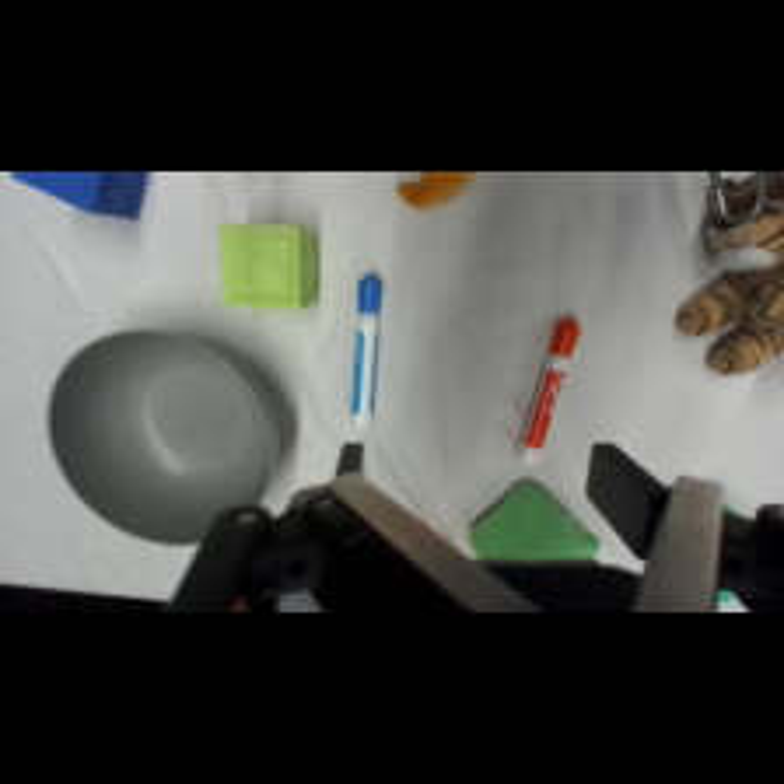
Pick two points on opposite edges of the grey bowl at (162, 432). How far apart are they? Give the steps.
Real span ≈ 16.3 cm
Opposite edges: (90, 506), (233, 363)
Apparent span = √((233 - 90)² + (506 - 363)²) = 202 px
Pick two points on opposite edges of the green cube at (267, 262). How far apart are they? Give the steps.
Real span ≈ 5.2 cm
Opposite edges: (267, 225), (267, 306)
Apparent span = 306 - 225 = 81 px
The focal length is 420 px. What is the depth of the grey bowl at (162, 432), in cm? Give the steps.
Depth = focal length × real span / apparent span = 420 × 16.3 / 202 = 33.9 cm
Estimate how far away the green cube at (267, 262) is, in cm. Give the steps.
Depth = focal length × real span / apparent span = 420 × 5.2 / 81 = 27.0 cm
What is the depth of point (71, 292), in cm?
35.1
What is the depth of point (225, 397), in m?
0.364
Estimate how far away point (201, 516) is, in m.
0.366
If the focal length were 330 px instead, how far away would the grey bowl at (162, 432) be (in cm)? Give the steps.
Depth = focal length × real span / apparent span = 330 × 16.3 / 202 = 26.6 cm
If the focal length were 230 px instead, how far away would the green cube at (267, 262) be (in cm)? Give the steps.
Depth = focal length × real span / apparent span = 230 × 5.2 / 81 = 14.8 cm
